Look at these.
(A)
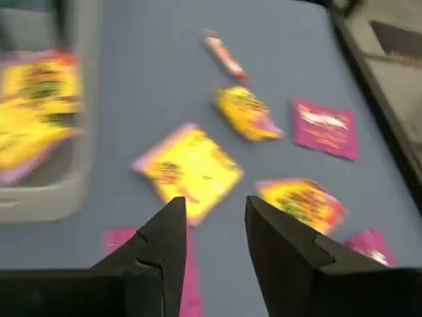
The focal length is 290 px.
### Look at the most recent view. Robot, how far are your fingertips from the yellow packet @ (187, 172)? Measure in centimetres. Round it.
16 centimeters

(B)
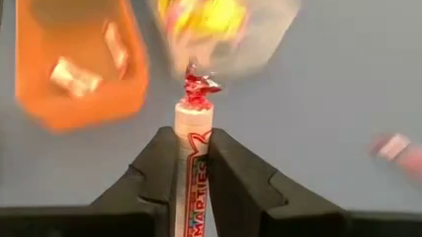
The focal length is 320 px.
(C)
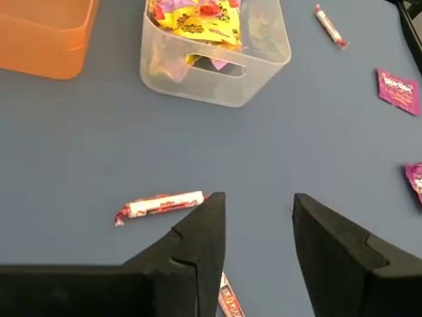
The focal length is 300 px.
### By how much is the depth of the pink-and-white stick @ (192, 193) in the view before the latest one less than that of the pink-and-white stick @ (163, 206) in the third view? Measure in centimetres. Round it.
15 centimeters

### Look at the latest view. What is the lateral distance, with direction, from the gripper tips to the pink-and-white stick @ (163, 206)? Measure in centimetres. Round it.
7 centimeters left

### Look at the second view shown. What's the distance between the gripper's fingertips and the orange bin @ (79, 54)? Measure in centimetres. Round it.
32 centimeters

